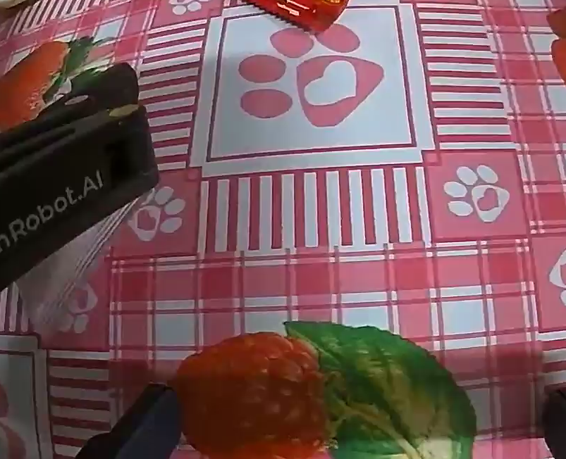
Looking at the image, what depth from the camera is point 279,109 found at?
0.167 m

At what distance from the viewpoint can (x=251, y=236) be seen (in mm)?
152

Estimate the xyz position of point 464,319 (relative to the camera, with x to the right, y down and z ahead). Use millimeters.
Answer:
(59, 29, 130)

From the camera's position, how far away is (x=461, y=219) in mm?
141

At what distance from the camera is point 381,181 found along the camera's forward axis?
15.0 cm

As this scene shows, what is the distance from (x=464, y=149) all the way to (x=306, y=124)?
59mm

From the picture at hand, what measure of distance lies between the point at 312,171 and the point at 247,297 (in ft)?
0.164

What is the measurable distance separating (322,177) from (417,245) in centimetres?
4.1

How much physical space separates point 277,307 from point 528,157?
10.7 cm

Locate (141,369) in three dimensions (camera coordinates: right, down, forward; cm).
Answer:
(-5.2, 4.8, 14.4)

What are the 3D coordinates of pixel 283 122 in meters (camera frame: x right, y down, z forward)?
(-0.001, -0.041, 0.164)

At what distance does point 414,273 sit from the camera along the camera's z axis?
13.8 centimetres

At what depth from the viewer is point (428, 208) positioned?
0.144m

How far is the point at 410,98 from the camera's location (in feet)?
0.520

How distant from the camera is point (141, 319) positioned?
0.150 metres

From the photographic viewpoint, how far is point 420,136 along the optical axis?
0.502 ft

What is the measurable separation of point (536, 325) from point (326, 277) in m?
0.073

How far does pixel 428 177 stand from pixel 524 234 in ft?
0.131
